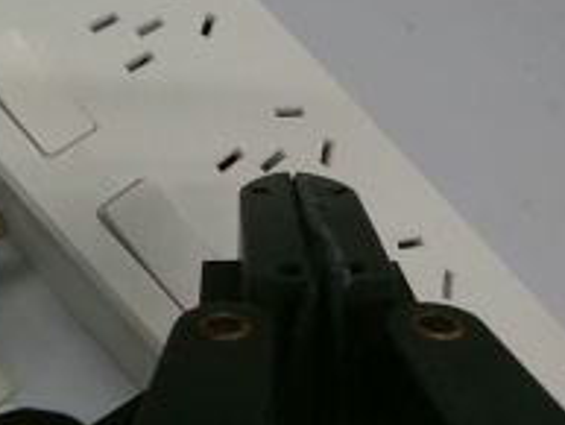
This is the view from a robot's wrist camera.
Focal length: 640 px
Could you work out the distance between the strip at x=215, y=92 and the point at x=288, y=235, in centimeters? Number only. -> 7.2
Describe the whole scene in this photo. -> A black two-fingered gripper reaches in from the bottom of the view, with its fingers close together. Beyond it, a white power strip with slotted sockets and rocker switches lies diagonally on a pale grey surface.
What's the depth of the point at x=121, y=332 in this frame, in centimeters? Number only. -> 12.9
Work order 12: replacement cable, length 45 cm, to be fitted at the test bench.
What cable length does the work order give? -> The work order gives a cable length of 45 cm.
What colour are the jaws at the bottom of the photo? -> The jaws are black.
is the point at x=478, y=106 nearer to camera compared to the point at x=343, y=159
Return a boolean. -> False
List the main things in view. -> Power strip, gripper, pale surface
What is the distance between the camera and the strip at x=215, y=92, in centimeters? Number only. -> 15.1
